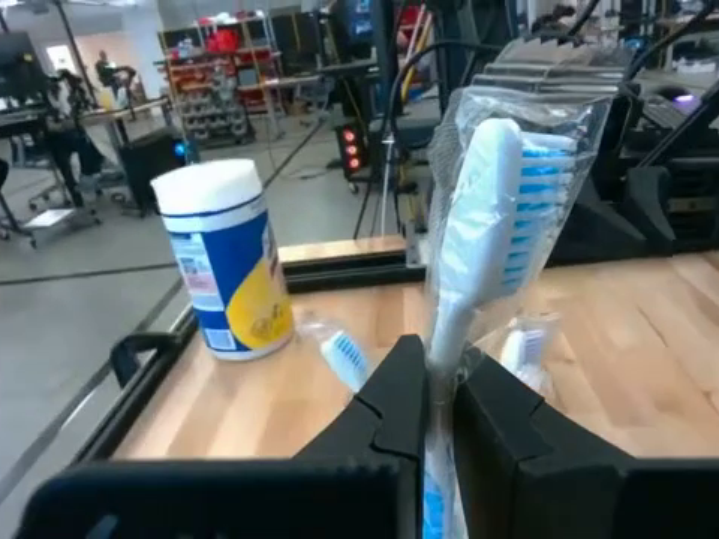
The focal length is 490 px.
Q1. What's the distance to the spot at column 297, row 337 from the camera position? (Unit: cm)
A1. 60.4 cm

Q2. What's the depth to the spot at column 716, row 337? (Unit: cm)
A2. 47.0 cm

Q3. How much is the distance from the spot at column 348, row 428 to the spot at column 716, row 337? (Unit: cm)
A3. 54.8 cm

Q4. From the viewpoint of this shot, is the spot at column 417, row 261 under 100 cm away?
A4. yes

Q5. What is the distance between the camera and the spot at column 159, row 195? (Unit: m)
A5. 0.497 m

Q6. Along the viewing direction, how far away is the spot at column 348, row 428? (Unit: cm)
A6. 6.5 cm

